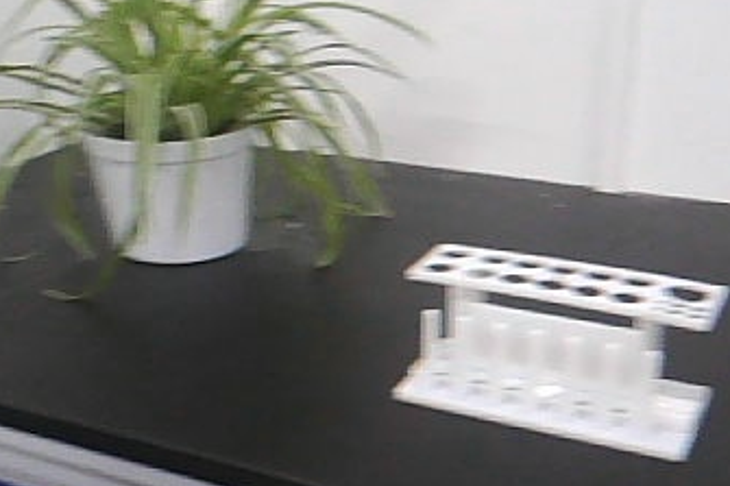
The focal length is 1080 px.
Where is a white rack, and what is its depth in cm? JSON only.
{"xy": [567, 375], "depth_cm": 78.8}
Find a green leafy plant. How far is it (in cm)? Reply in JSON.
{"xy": [160, 51], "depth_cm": 102.5}
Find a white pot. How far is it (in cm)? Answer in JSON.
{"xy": [199, 208], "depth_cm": 104.8}
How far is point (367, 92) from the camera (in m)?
1.389
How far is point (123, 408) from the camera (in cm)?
82.8
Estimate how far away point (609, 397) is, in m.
0.788
